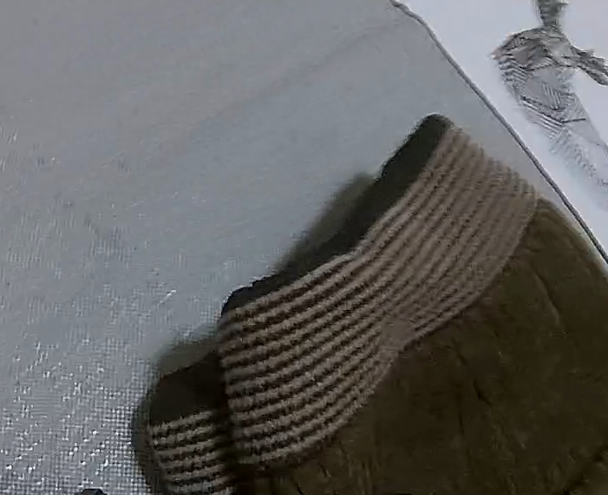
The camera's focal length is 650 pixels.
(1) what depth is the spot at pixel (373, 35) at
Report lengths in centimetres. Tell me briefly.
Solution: The spot at pixel (373, 35) sits 29.0 centimetres from the camera.
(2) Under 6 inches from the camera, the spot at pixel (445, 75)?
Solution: Nope
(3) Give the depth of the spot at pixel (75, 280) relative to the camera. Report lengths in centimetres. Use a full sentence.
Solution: Along the camera's viewing axis, the spot at pixel (75, 280) is 17.8 centimetres out.
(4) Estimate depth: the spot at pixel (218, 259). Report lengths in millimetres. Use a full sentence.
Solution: The spot at pixel (218, 259) lies at roughly 202 millimetres from the camera.
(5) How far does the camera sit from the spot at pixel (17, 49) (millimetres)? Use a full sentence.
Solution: The distance from the camera to the spot at pixel (17, 49) is 202 millimetres.
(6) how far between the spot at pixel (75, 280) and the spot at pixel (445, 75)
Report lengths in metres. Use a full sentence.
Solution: Taking depth into account, the spot at pixel (75, 280) and the spot at pixel (445, 75) are 0.206 metres apart.
